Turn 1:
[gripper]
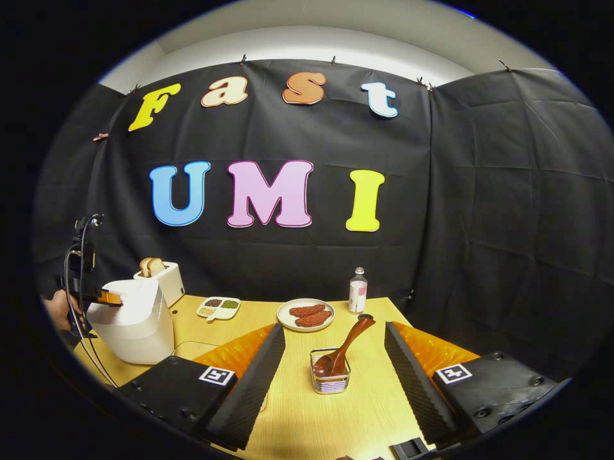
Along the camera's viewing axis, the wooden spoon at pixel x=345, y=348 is thirty-five centimetres out.
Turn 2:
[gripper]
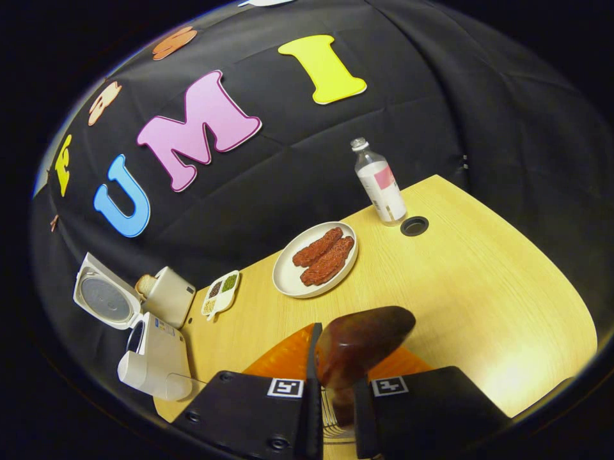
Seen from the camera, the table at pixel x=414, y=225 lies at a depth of thirty-three centimetres.
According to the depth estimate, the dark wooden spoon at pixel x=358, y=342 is six centimetres from the camera.
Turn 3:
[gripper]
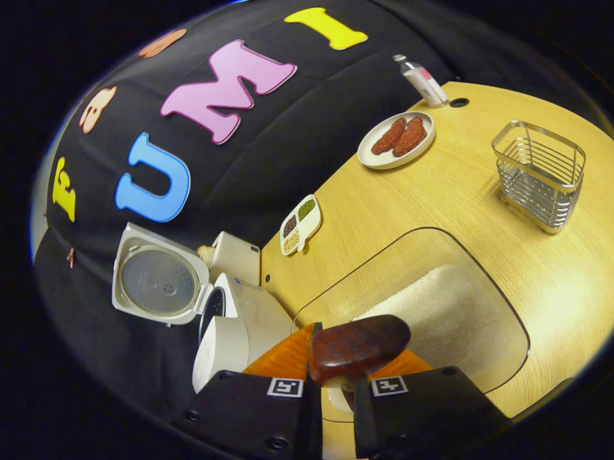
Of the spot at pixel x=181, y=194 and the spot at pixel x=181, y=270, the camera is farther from the spot at pixel x=181, y=194.
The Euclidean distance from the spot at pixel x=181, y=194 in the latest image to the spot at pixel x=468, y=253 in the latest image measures seventy-six centimetres.
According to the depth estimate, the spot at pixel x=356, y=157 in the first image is eighty-five centimetres from the camera.
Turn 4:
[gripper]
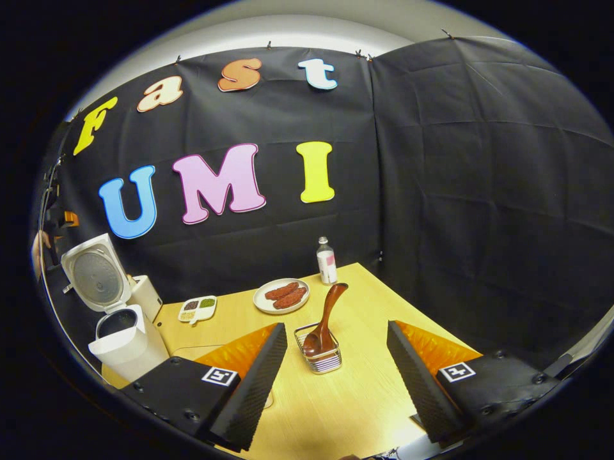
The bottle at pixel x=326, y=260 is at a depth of sixty-eight centimetres.
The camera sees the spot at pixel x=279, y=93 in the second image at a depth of forty-three centimetres.
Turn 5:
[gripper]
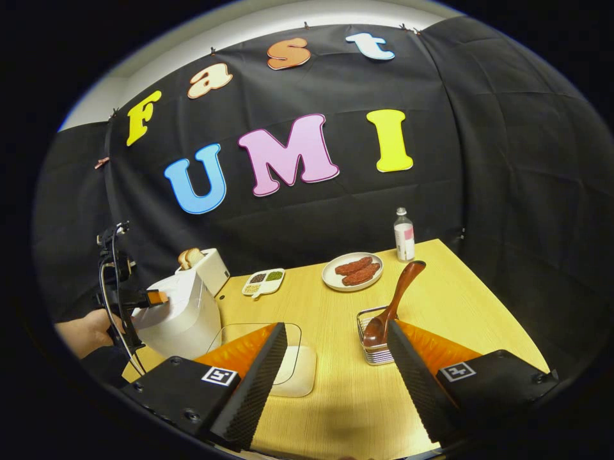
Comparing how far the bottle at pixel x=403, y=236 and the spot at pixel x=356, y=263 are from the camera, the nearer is the bottle at pixel x=403, y=236.
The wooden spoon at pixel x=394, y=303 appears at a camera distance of thirty-one centimetres.
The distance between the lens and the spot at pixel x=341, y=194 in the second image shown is sixty centimetres.
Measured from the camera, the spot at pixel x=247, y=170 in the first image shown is seventy-nine centimetres away.
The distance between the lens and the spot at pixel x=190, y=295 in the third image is forty-four centimetres.
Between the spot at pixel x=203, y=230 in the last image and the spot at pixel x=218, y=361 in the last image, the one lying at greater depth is the spot at pixel x=203, y=230 in the last image.
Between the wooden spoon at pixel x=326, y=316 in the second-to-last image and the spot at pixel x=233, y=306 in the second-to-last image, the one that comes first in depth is the wooden spoon at pixel x=326, y=316 in the second-to-last image.
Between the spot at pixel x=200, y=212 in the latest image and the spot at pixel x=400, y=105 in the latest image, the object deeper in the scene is the spot at pixel x=200, y=212 in the latest image.
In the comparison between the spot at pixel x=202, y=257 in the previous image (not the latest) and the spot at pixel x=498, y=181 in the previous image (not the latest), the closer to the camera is the spot at pixel x=498, y=181 in the previous image (not the latest).
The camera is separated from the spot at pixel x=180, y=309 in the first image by sixty-four centimetres.
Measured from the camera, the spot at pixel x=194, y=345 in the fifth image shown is thirty-six centimetres away.
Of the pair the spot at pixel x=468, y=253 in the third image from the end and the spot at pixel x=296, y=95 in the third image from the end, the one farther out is the spot at pixel x=296, y=95 in the third image from the end.
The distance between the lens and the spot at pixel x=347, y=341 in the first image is thirty-five centimetres.
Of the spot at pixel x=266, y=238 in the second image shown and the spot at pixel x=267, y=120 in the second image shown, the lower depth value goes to the spot at pixel x=267, y=120 in the second image shown.
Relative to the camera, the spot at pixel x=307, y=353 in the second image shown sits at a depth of nine centimetres.
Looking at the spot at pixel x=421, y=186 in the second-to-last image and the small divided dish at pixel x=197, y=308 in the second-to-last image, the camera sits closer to the small divided dish at pixel x=197, y=308 in the second-to-last image.
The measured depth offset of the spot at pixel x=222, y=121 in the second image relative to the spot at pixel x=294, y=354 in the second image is thirty-six centimetres.
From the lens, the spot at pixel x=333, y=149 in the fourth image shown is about eighty-eight centimetres away.
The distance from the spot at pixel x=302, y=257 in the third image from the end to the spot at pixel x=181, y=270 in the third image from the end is twenty-nine centimetres.
